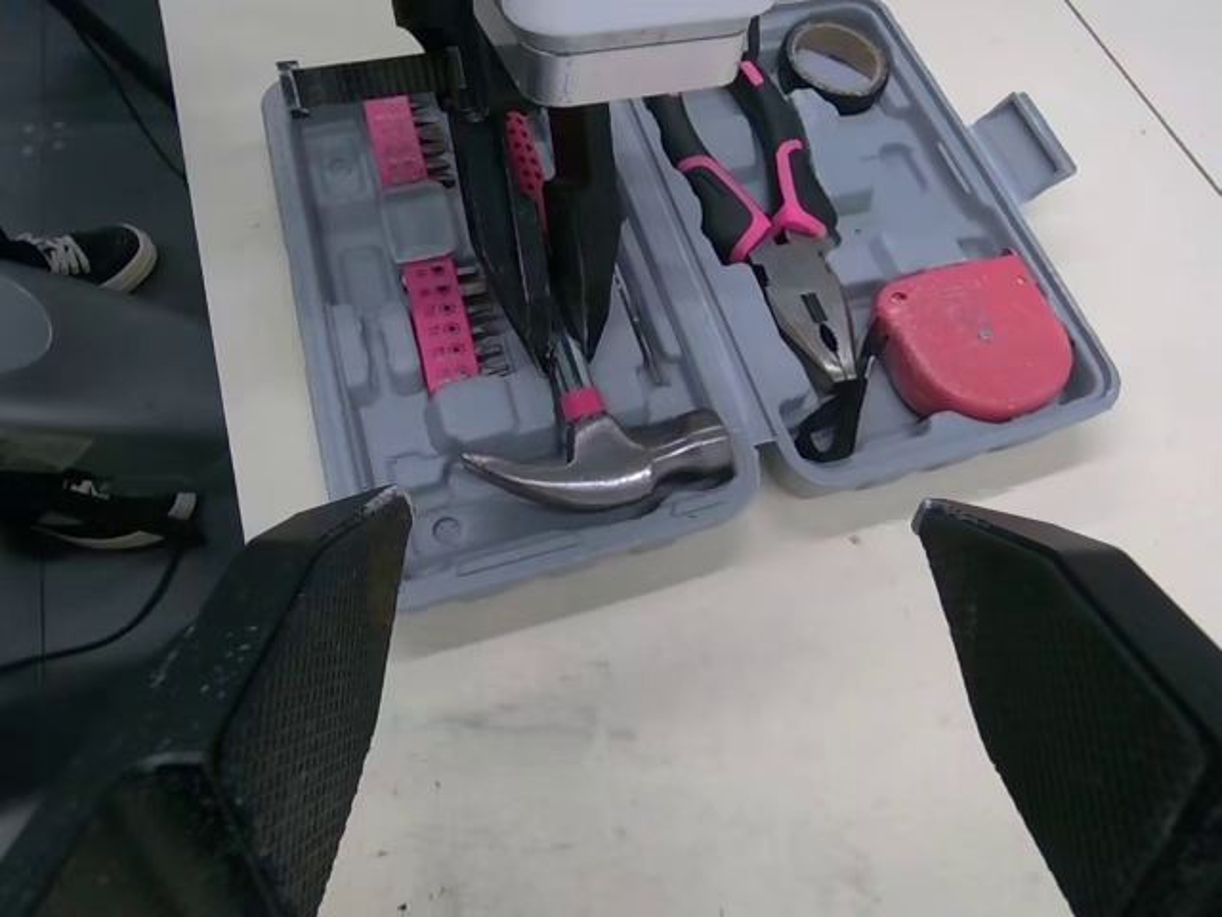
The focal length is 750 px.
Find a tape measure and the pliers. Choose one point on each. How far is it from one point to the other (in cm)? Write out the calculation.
Tape measure: at (972, 335), depth ≈ 23.8 cm
Pliers: at (797, 287), depth ≈ 24.7 cm
Gap in the image plane ≈ 5.7 cm
Depth gap = 24.7 - 23.8 = 0.9 cm
Total distance = √(gap in the image plane² + depth gap²) = √(5.7² + 0.9²) = 5.8 cm
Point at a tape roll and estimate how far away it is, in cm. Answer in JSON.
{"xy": [841, 58], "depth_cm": 29.6}
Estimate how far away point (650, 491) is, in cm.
21.1
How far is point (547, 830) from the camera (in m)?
0.19
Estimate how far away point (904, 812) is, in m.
0.20
